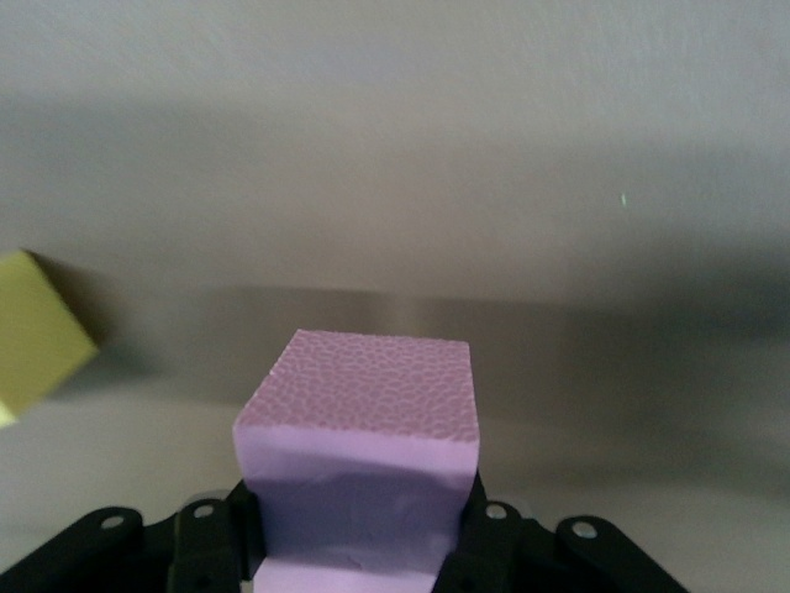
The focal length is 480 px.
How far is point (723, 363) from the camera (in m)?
0.246
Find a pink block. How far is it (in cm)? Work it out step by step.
Pixel: (358, 437)
Edges: (240, 461), (477, 461)
Apparent span = 477 - 240 = 237 px
Actual span ~ 5.9 cm
Distance = focal length * actual span / apparent span = 480 * 5.9 / 237 = 11.9 cm
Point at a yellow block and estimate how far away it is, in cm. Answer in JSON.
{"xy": [45, 345], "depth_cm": 22.0}
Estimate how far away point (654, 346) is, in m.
0.242
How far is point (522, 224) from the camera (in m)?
0.217
